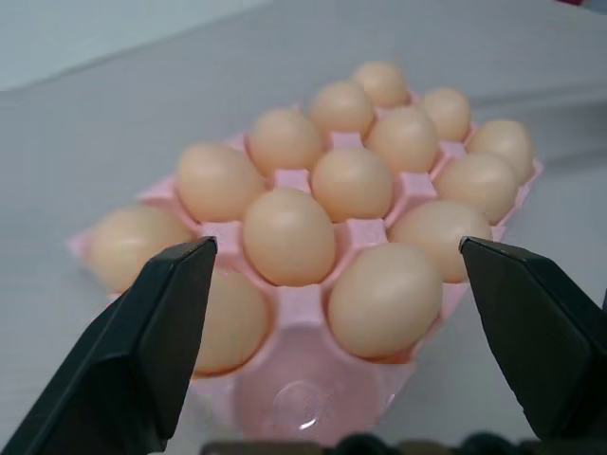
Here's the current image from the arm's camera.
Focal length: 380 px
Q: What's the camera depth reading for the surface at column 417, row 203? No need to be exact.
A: 18 centimeters
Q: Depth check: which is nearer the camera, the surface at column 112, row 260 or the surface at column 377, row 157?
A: The surface at column 112, row 260
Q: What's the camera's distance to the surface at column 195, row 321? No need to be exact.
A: 8 centimeters
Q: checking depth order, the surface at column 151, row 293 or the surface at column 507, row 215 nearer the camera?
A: The surface at column 151, row 293
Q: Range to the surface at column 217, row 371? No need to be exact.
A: 13 centimeters
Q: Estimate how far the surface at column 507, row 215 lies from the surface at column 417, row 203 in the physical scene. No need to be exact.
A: 5 centimeters
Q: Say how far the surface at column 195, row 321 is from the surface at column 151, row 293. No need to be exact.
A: 2 centimeters
